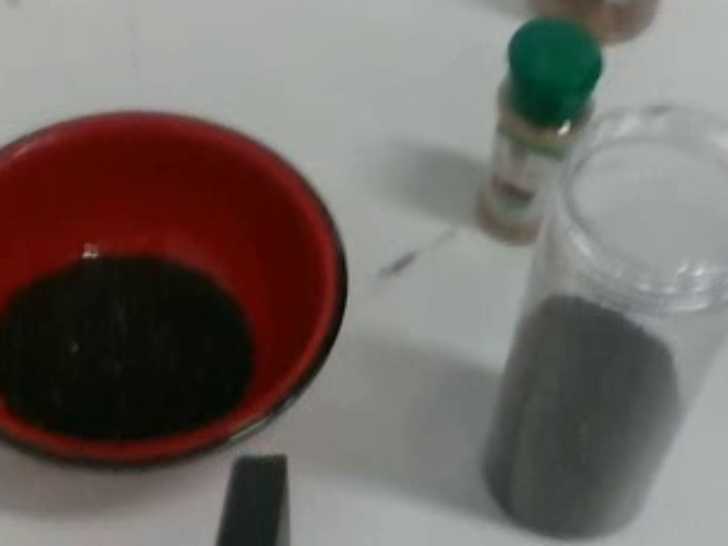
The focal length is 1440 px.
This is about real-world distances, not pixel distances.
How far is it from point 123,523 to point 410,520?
0.107 meters

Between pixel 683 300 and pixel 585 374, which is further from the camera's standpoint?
pixel 585 374

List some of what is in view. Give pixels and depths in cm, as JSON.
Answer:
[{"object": "bowl", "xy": [125, 286], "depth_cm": 57.5}]

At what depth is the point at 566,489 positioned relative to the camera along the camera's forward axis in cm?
50.5

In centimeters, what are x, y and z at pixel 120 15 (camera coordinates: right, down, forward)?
(-11.2, -11.9, 67.6)

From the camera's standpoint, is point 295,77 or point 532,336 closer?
point 532,336

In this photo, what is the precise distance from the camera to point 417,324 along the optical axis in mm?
589

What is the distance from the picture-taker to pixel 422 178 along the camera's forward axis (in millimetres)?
632

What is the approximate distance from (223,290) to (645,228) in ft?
0.728

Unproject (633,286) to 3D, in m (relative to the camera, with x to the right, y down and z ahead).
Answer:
(0.074, 0.004, 0.399)

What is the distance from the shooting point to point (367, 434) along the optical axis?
0.559m

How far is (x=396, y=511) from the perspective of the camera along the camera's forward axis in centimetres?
54.1

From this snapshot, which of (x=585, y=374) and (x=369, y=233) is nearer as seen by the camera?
(x=585, y=374)

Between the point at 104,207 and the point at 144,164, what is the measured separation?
2.5 cm

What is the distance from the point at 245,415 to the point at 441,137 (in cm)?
20.4

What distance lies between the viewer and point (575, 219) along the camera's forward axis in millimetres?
401

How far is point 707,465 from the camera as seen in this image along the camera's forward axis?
559mm

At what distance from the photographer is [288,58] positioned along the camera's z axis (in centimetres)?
66.7
